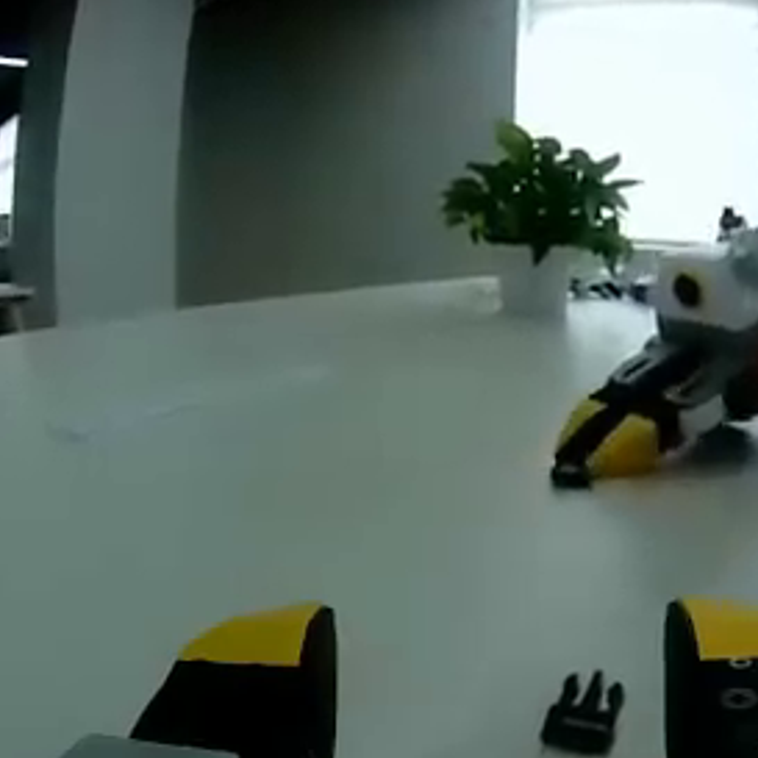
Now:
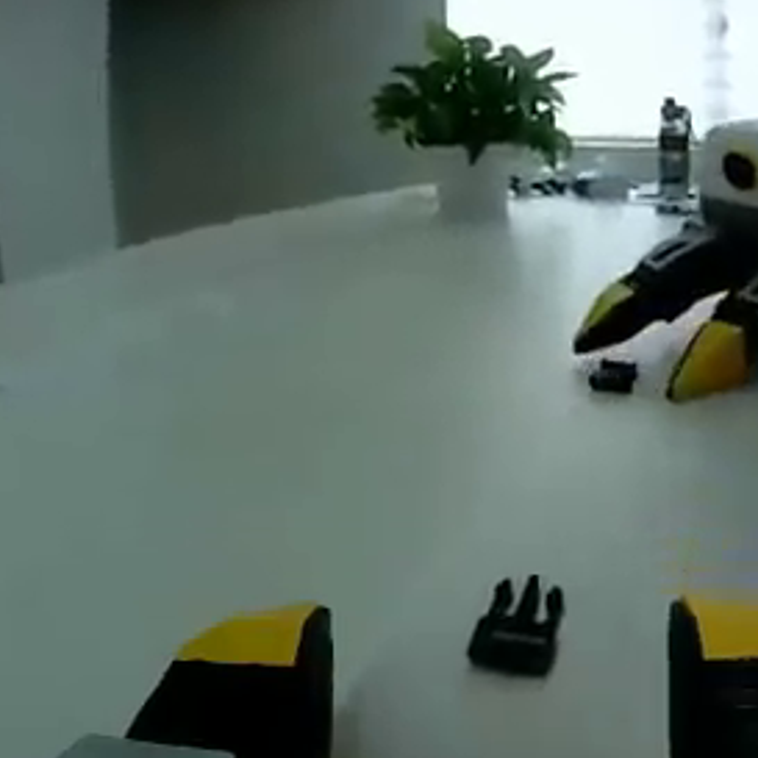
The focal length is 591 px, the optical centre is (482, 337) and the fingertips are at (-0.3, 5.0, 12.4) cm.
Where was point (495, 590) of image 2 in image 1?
[564, 683]
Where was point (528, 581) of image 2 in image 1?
[593, 675]
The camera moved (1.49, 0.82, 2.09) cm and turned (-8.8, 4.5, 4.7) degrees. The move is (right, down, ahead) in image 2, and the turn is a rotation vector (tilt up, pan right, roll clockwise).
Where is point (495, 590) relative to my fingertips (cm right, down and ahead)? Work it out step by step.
Same point in image 1: (564, 683)
Lens distortion: too large to triangulate
Estimated depth ~ 14.6 cm
Right of the camera ~ 0.4 cm
Down from the camera ~ 6.7 cm
Offset = (right, down, depth) - fingertips = (0.4, 6.7, 14.6) - (-0.3, 5.0, 12.4) = (0.7, 1.7, 2.2) cm
Would the fingertips close on that exact spot? no
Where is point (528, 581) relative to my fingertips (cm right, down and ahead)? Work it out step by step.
Same point in image 1: (593, 675)
Lens distortion: too large to triangulate
Estimated depth ~ 14.7 cm
Right of the camera ~ 1.2 cm
Down from the camera ~ 6.5 cm
Offset = (right, down, depth) - fingertips = (1.2, 6.5, 14.7) - (-0.3, 5.0, 12.4) = (1.5, 1.5, 2.3) cm
Would the fingertips close on that exact spot? no
